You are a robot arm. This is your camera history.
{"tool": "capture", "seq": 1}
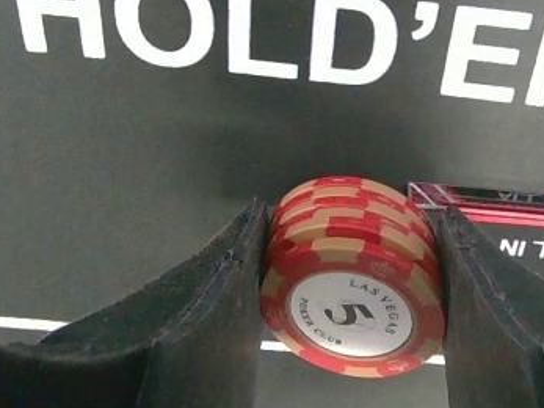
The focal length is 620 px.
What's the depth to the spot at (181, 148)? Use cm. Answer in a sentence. From where the picture was taken, the spot at (181, 148) is about 15.6 centimeters away.
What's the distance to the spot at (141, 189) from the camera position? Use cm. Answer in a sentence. Along the camera's viewing axis, the spot at (141, 189) is 16.6 centimeters out.
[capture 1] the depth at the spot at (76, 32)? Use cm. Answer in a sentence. The camera is separated from the spot at (76, 32) by 14.0 centimeters.
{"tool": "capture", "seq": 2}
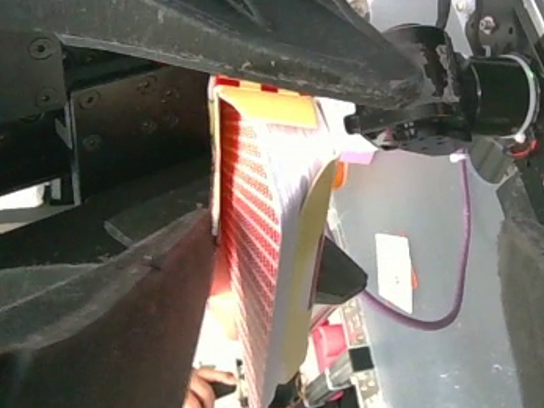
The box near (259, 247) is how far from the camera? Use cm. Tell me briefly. The box near (259, 247) sits 12.6 centimeters from the camera.
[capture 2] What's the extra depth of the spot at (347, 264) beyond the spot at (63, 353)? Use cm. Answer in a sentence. Measured from the camera, the spot at (347, 264) sits behind the spot at (63, 353) by 11.0 centimeters.
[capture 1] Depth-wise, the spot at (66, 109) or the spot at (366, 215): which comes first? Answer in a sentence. Comparing how far the spot at (66, 109) and the spot at (366, 215) are from the camera, the nearer is the spot at (366, 215).
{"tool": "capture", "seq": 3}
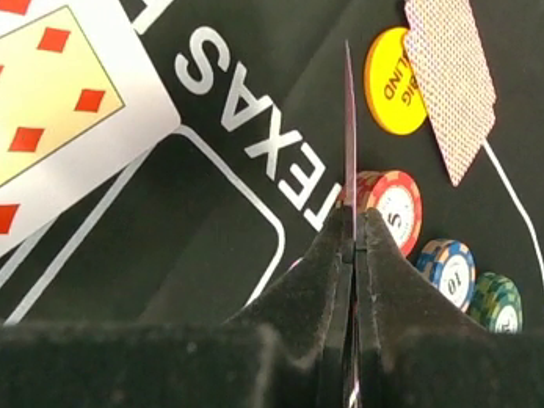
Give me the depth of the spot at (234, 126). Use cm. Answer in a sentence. From the lens, the spot at (234, 126) is about 21.8 centimeters away.
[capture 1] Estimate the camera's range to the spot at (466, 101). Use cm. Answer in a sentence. The z-distance from the camera to the spot at (466, 101) is 13.8 centimeters.
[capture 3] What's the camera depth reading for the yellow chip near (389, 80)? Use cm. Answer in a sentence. The camera depth at the yellow chip near (389, 80) is 26.8 centimeters.
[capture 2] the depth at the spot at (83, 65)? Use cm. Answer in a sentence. The spot at (83, 65) lies at roughly 17.9 centimeters from the camera.
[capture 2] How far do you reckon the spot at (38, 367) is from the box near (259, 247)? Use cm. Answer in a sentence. The estimated distance from the box near (259, 247) to the spot at (38, 367) is 6.0 centimeters.
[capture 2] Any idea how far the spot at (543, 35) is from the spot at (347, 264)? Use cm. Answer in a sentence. The segment joining the spot at (543, 35) and the spot at (347, 264) has a length of 33.5 centimeters.
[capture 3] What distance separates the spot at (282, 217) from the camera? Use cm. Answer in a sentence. In camera coordinates, the spot at (282, 217) has a depth of 23.7 centimeters.
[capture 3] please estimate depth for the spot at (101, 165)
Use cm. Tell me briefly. The spot at (101, 165) is at a depth of 18.7 centimeters.
